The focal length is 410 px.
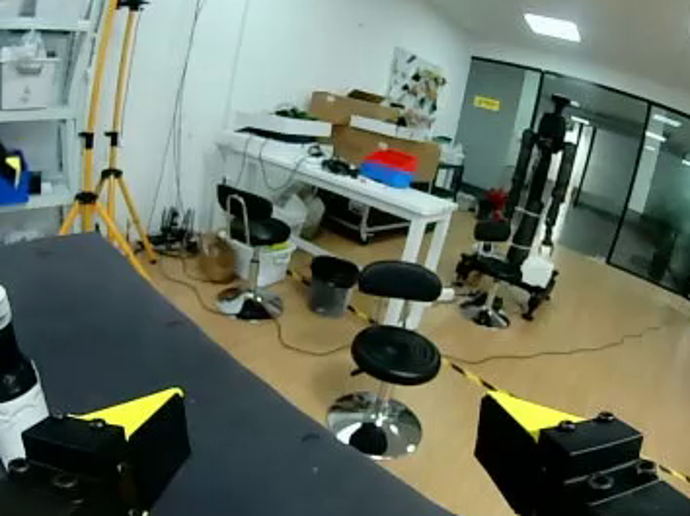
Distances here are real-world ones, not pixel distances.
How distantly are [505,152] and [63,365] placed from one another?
5.464 meters

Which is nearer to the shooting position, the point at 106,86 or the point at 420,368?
the point at 420,368

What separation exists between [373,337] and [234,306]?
96.4cm

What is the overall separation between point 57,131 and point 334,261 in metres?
1.743

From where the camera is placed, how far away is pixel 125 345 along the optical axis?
50.3cm

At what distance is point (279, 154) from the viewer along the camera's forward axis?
2197 mm

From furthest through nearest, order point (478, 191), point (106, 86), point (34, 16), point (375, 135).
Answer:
point (478, 191) > point (375, 135) > point (106, 86) > point (34, 16)

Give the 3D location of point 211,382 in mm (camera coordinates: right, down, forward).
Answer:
(-169, 158, 486)

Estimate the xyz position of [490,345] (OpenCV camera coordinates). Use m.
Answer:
(0.852, 0.511, 2.266)

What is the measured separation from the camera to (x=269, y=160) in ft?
7.203

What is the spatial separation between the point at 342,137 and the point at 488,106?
3050 mm

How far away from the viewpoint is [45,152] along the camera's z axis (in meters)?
1.760

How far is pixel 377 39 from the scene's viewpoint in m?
3.533

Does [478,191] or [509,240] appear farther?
[478,191]

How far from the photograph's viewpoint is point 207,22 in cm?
224.7

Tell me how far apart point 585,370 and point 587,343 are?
0.413 m

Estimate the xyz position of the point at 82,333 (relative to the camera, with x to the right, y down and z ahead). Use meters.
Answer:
(-0.375, 0.108, 0.495)

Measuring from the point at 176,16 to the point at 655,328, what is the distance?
4500 millimetres

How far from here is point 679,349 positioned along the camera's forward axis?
259.4 centimetres

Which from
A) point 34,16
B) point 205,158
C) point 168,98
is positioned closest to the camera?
point 34,16

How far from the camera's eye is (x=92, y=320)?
53.0cm

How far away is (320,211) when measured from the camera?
328.5 centimetres

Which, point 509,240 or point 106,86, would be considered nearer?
point 106,86
